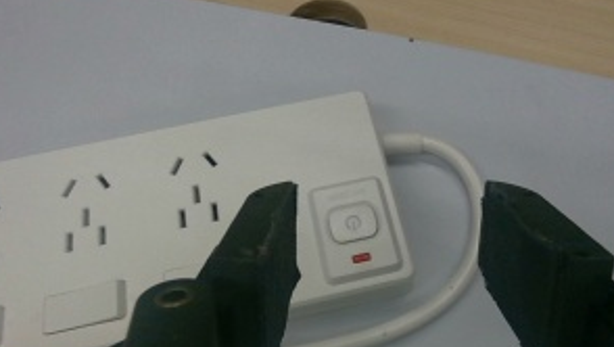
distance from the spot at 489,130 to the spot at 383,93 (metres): 0.055
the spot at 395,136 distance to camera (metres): 0.200
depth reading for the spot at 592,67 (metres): 0.245
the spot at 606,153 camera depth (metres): 0.198
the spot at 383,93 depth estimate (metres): 0.224
